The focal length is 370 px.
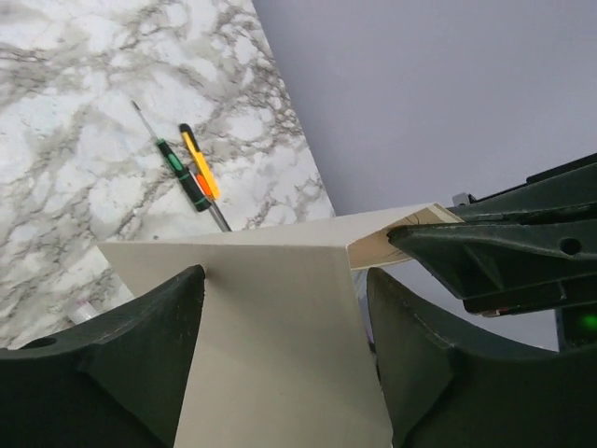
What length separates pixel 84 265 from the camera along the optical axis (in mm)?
350

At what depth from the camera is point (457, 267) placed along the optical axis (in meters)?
0.201

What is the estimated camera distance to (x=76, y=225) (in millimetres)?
347

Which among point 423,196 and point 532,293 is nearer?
point 532,293

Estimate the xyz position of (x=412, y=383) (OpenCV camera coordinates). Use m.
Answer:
(0.027, 0.037, 0.087)

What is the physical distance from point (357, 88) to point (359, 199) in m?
0.218

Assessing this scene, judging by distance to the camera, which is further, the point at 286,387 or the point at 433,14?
the point at 433,14

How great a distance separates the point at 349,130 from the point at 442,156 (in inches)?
6.80

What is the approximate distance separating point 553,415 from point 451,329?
39 mm

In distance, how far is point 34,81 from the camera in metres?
0.331

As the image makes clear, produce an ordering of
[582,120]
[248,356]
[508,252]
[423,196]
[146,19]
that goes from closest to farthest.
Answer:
[248,356] < [508,252] < [146,19] < [582,120] < [423,196]

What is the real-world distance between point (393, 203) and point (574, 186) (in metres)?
0.546

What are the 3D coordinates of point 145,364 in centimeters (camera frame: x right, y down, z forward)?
(-3.9, 3.4, 9.1)

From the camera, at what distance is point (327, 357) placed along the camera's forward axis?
12.4 cm

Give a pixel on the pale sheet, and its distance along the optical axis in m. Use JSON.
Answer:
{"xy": [270, 345], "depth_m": 0.145}

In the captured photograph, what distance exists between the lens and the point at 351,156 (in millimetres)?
705

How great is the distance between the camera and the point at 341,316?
0.359ft

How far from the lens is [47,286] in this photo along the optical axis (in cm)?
32.3
